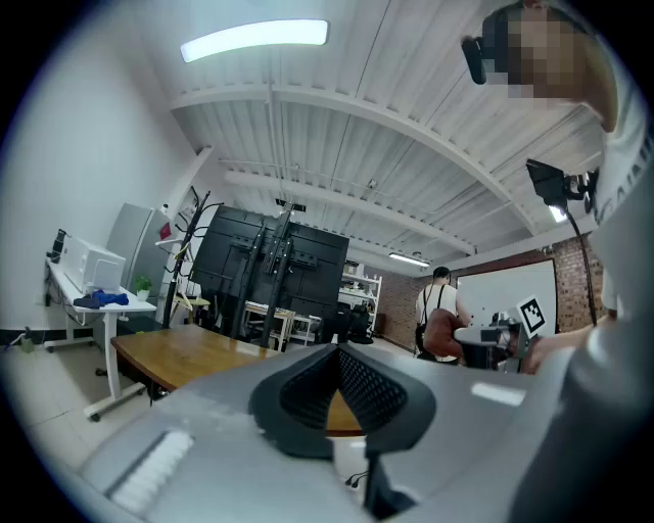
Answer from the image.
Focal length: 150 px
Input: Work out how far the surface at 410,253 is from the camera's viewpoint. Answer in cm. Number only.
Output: 400.9
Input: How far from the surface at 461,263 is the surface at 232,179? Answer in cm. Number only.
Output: 529.0
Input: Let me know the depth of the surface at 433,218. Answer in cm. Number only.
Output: 248.6
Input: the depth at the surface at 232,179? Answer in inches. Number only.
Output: 91.9
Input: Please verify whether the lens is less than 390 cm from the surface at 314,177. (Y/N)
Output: Y
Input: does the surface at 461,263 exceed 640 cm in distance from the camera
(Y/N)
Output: N
